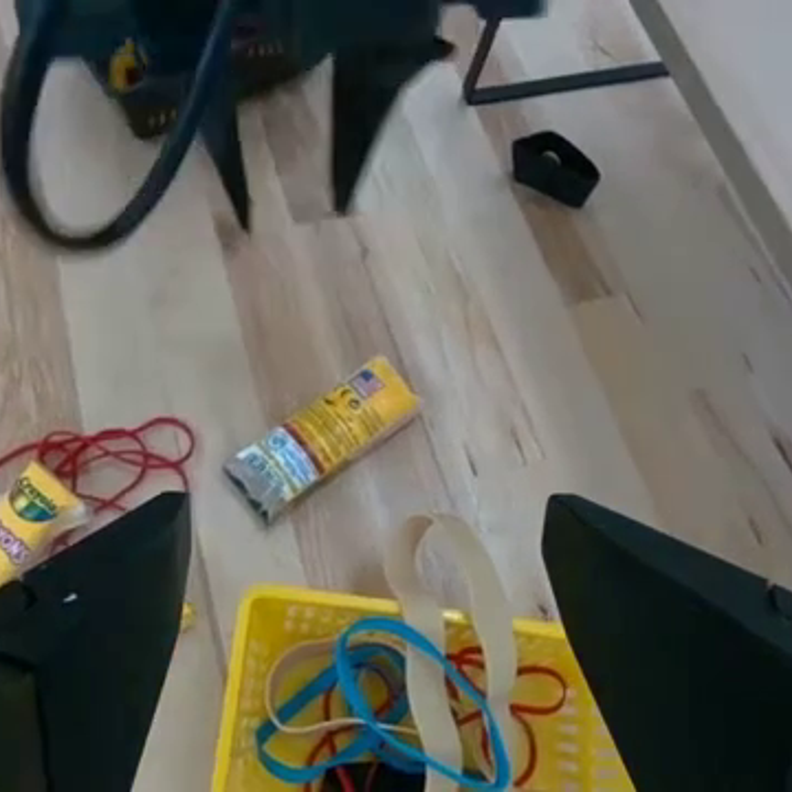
Suppose a fan blew on the black clip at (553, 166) from the side that faces away from the centre of the picture. Which way would it get pushed, right or left?
left
Panning which way, left or right, would bring the black clip through the centre of the view before it exits?
right
